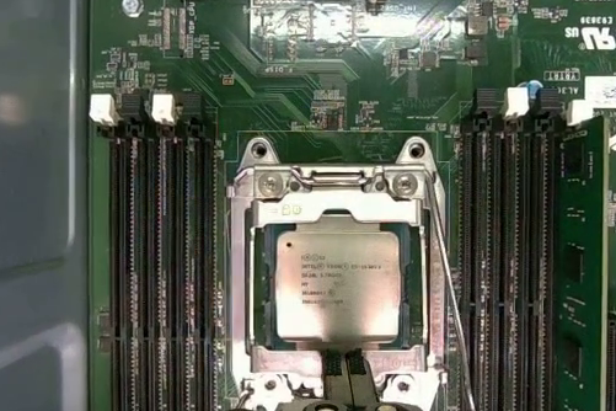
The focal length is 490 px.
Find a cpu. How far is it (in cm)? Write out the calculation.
Position in the image: (337, 286)
Edge pixels: (276, 284), (401, 284)
Span in the image = 401 - 276 = 125 px
Physical span ≈ 4.3 cm
Distance from the camera = focal length · physical span / span in the image = 490 · 4.3 / 125 = 16.9 cm
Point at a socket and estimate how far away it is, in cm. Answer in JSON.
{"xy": [244, 270], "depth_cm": 17.6}
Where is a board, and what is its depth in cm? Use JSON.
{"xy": [298, 86], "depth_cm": 17.7}
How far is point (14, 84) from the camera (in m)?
0.141
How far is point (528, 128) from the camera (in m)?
0.167
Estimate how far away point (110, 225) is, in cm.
17.6
